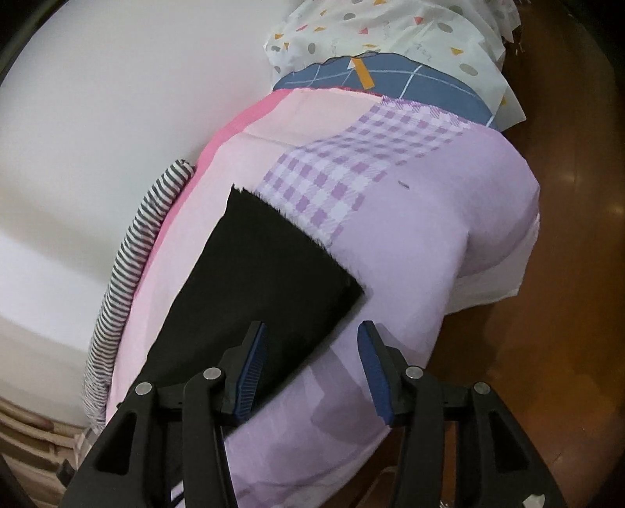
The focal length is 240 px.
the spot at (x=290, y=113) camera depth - 0.355 m
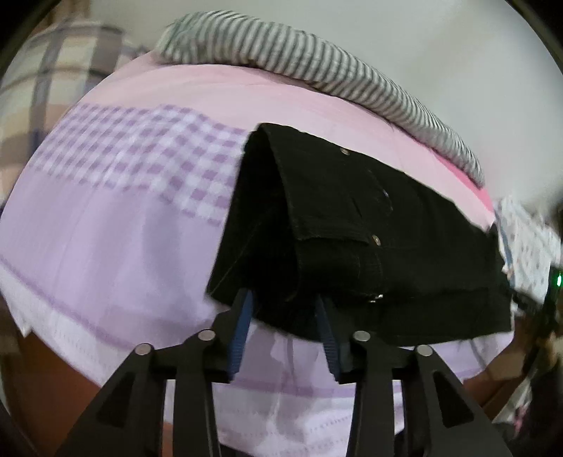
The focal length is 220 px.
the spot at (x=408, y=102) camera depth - 0.343 m
